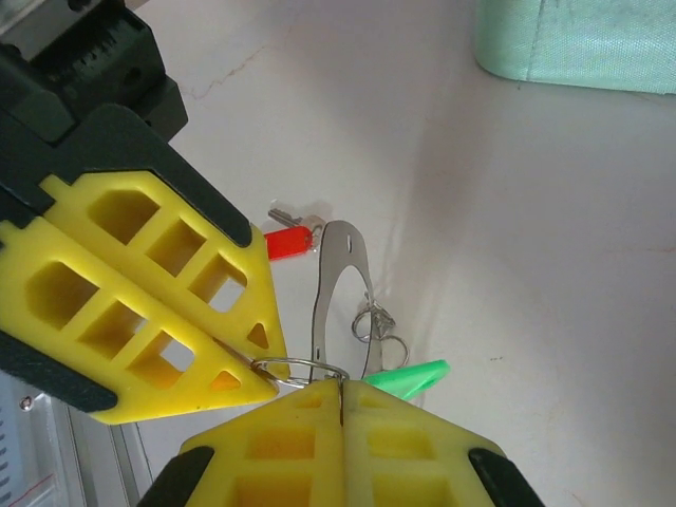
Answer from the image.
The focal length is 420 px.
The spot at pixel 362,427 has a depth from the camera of 7.0 cm.
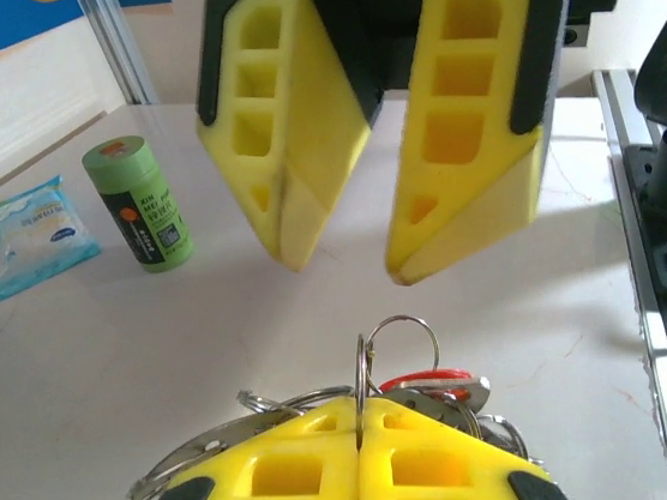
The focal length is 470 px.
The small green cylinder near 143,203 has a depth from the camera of 37.4 cm.
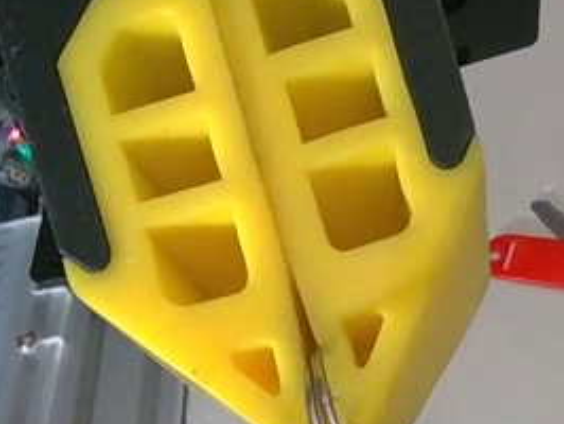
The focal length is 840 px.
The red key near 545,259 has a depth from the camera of 32.9 cm.
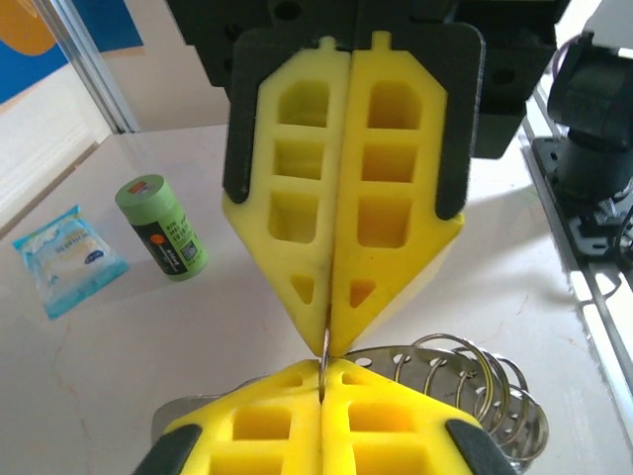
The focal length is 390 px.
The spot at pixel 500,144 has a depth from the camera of 12.9 cm.
